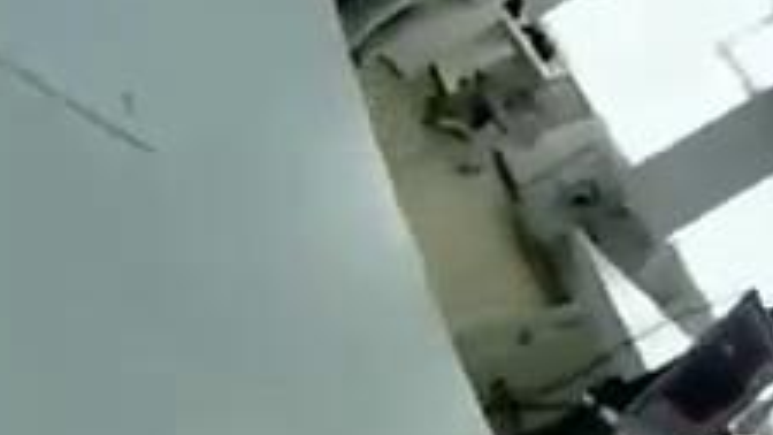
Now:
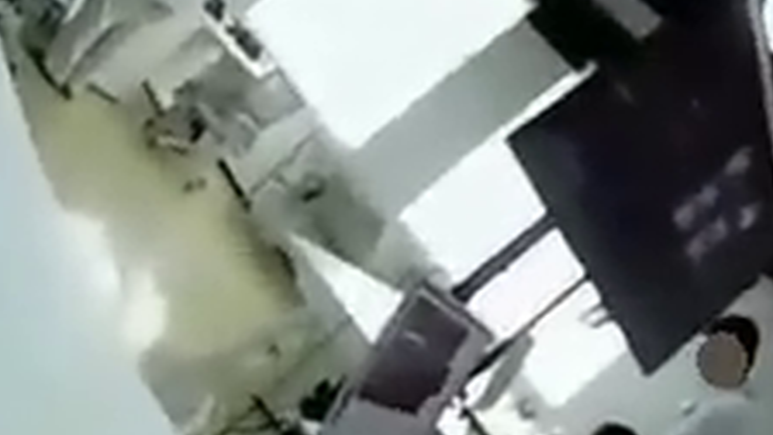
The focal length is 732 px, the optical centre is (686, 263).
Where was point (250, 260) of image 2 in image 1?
[512, 252]
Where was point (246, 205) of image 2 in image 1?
[516, 199]
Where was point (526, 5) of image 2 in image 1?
out of view
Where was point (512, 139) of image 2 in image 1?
out of view
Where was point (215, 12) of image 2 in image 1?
[513, 9]
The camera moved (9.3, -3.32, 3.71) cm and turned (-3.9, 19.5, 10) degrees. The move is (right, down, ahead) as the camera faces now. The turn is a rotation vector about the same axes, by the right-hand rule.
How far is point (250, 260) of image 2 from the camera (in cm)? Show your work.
In image 1: (512, 252)
Lens distortion: too large to triangulate
Estimated depth ≈ 395.8 cm
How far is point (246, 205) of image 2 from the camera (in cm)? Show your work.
In image 1: (516, 199)
Lens distortion: too large to triangulate
Estimated depth ≈ 440.9 cm
